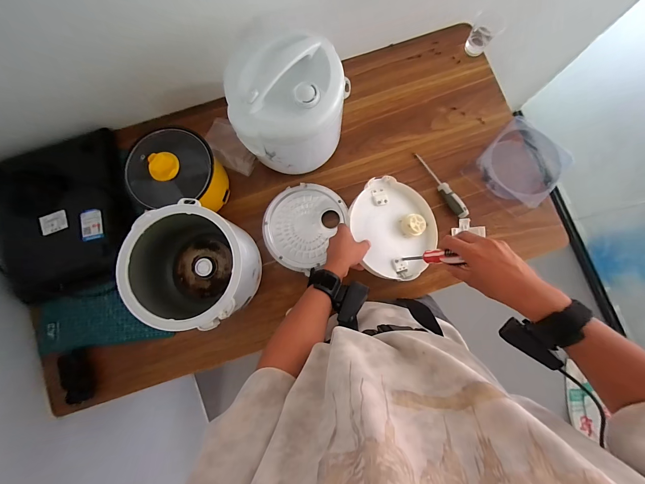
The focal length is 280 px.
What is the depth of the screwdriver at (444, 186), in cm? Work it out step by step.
Opposite edges: (414, 153), (466, 218)
Real size across the view ~ 18.8 cm
Size in pixels = sqrt((466 - 414)**2 + (218 - 153)**2) = 83 px
Depth = focal length * real size / size in pixels = 280 * 18.8 / 83 = 63.4 cm
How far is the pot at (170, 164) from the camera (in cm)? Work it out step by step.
Opposite edges: (124, 175), (228, 176)
Real size across the view ~ 21.2 cm
Size in pixels = sqrt((228 - 124)**2 + (176 - 175)**2) = 104 px
Depth = focal length * real size / size in pixels = 280 * 21.2 / 104 = 57.1 cm
